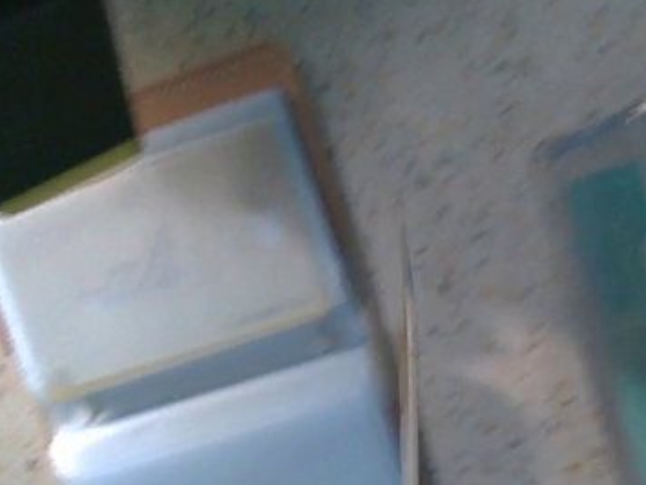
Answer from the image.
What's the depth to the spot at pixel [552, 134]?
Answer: Approx. 0.187m
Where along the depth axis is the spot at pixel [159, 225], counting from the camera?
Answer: Approx. 0.198m
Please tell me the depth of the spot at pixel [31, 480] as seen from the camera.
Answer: Approx. 0.219m
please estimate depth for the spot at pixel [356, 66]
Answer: Approx. 0.198m
